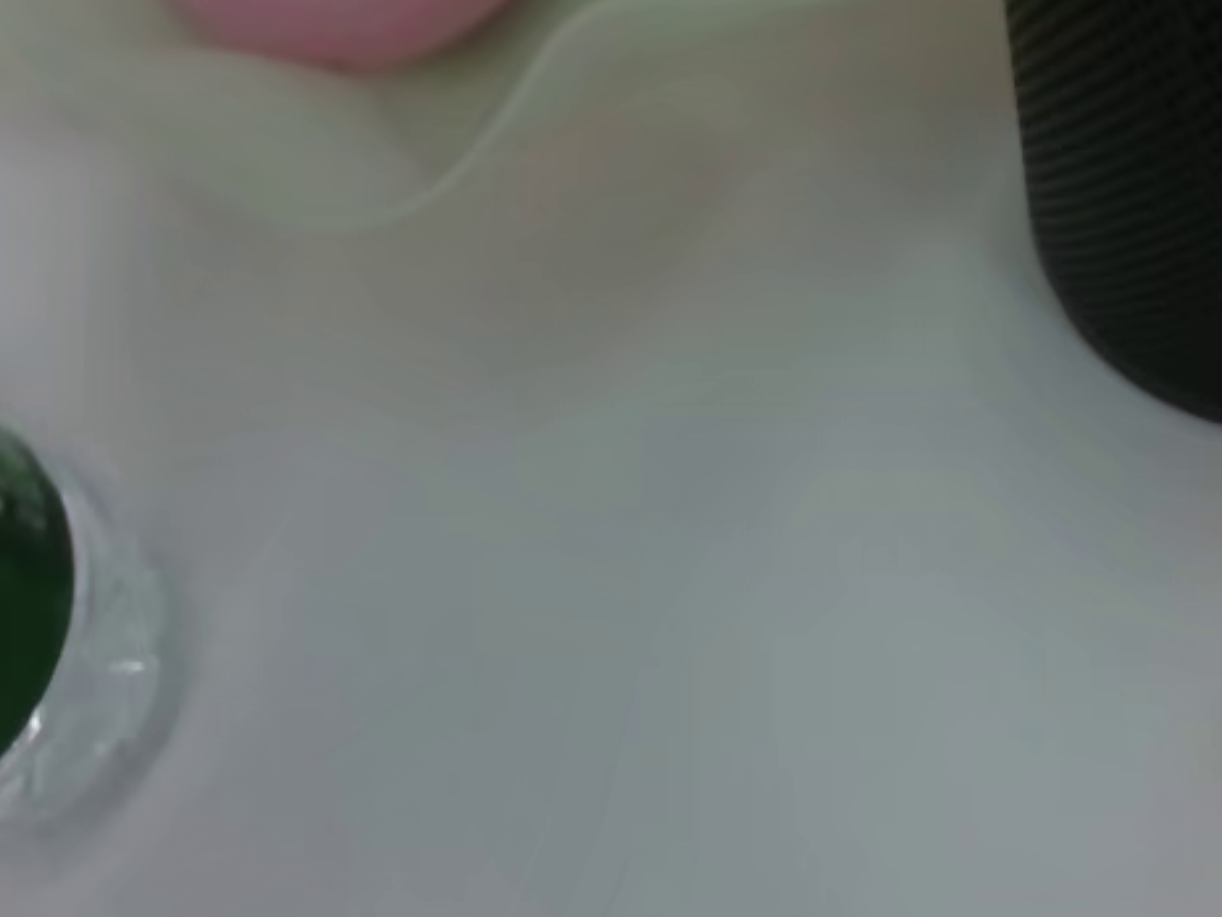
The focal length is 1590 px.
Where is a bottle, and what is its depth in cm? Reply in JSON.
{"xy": [64, 592], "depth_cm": 20.6}
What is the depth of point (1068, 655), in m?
0.213
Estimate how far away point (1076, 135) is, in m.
0.178
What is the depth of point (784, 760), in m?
0.216
